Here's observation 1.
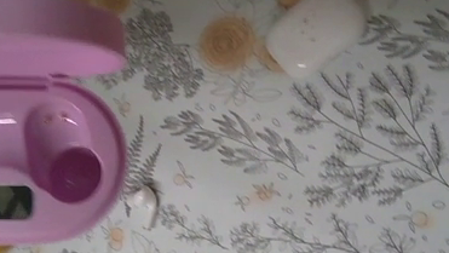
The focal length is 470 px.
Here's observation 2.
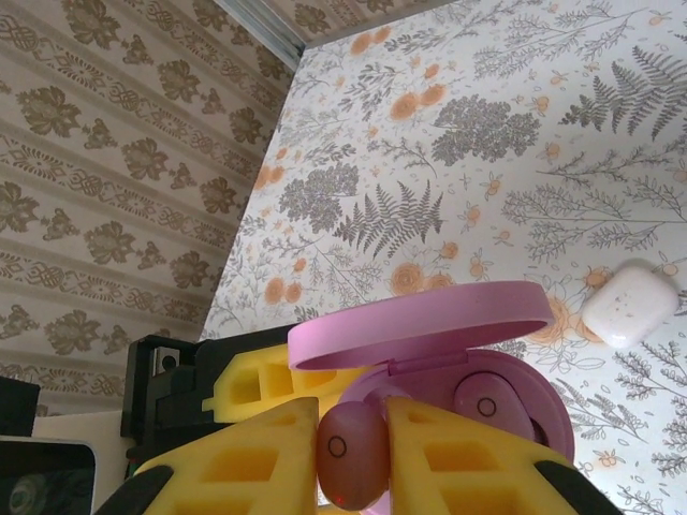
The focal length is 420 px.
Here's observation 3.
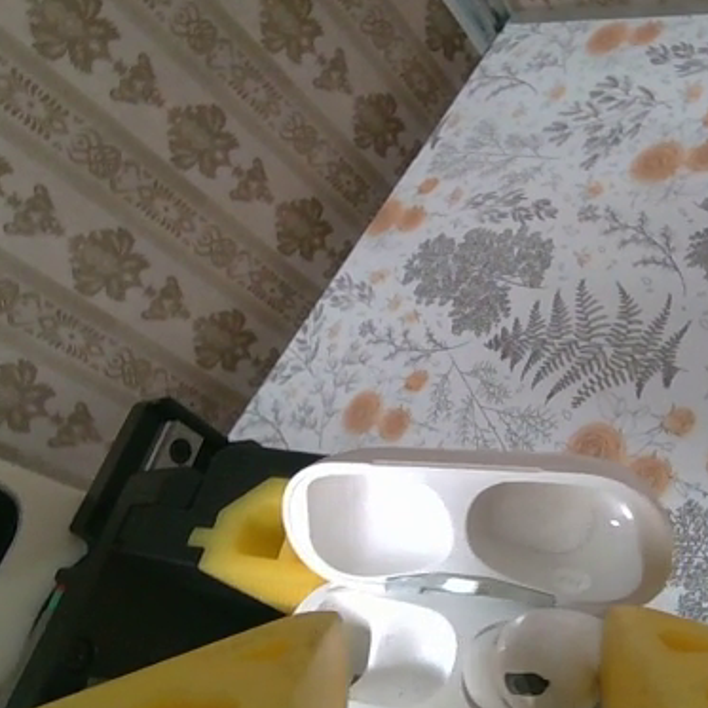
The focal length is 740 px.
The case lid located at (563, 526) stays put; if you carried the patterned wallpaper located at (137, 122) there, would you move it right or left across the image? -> right
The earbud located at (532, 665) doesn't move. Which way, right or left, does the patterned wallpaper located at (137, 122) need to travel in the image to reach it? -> right
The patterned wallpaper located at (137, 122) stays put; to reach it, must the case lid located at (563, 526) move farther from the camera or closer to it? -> farther
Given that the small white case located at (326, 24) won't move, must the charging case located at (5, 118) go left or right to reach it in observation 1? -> right
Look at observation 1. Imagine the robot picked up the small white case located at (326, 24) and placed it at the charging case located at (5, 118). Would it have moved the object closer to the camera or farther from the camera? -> closer
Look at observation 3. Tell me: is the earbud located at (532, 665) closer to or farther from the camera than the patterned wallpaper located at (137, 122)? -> closer
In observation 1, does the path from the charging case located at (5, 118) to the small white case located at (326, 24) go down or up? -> up
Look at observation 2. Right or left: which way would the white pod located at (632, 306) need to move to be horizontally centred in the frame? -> left
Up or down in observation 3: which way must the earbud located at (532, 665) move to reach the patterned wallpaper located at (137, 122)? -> up
